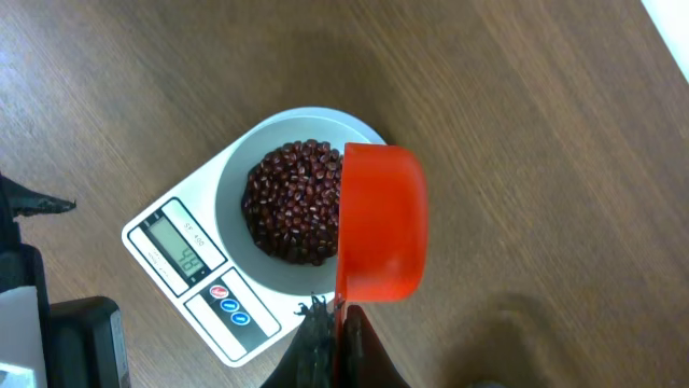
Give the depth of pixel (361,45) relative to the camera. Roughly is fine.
Its depth is about 32 cm.
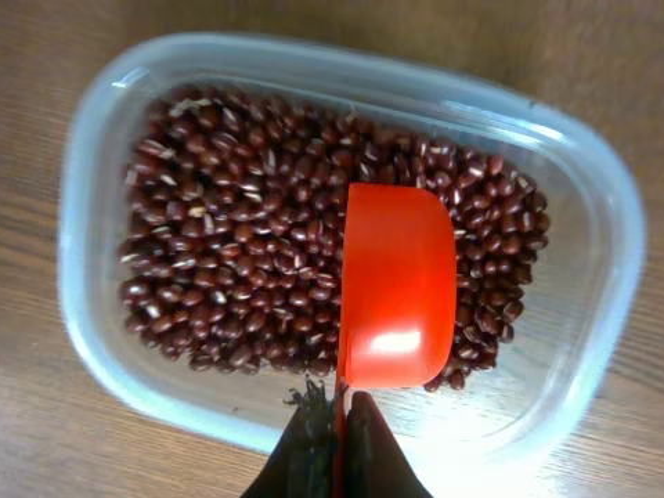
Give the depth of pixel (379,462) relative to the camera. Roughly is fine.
Its depth is about 6 cm.
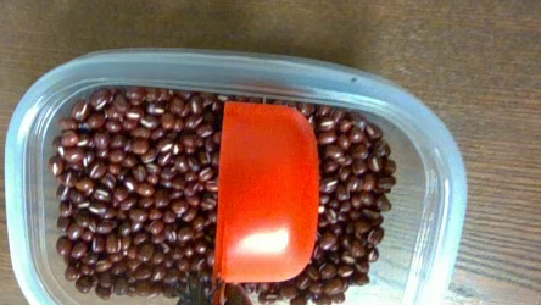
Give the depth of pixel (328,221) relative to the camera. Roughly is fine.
Its depth is about 17 cm.
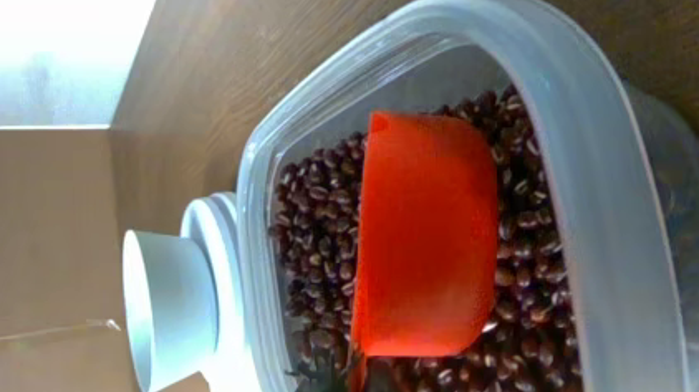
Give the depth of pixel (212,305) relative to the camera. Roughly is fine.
Its depth is about 37 cm.
